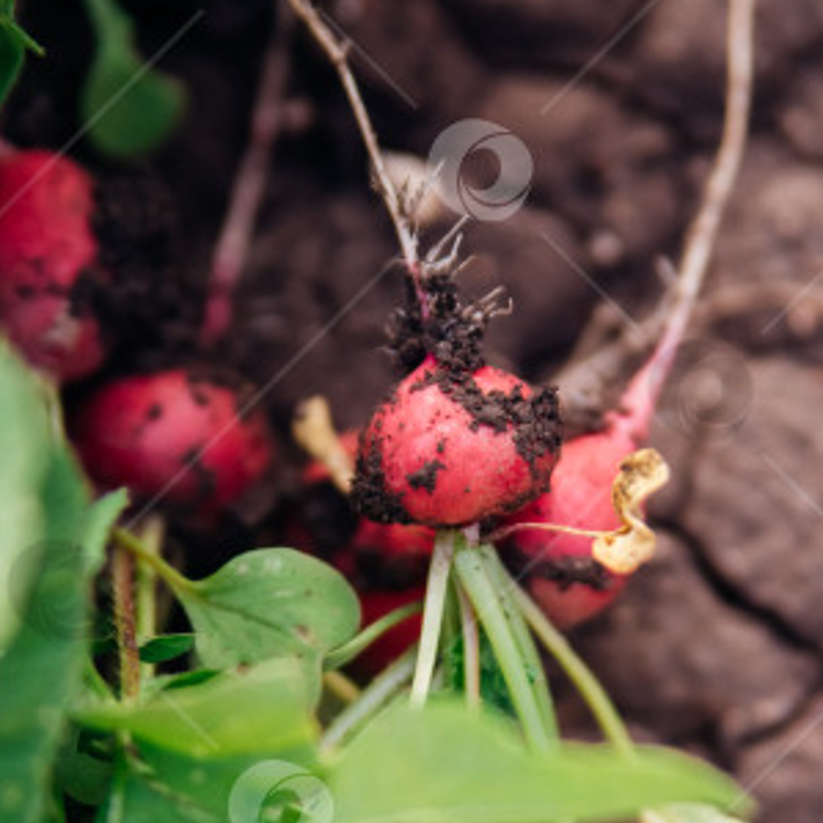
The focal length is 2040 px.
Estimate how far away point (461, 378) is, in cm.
28.6
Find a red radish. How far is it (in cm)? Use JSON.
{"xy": [34, 257], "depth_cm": 30.4}
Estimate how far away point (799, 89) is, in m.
0.349
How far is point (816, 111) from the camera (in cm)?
34.9
